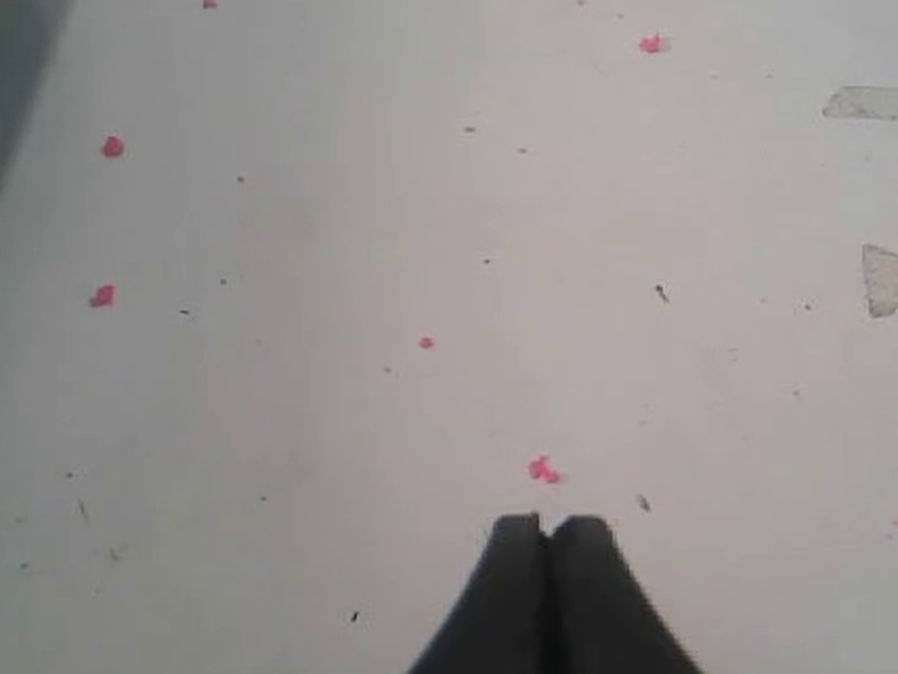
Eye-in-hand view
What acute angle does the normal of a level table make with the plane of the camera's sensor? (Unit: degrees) 47
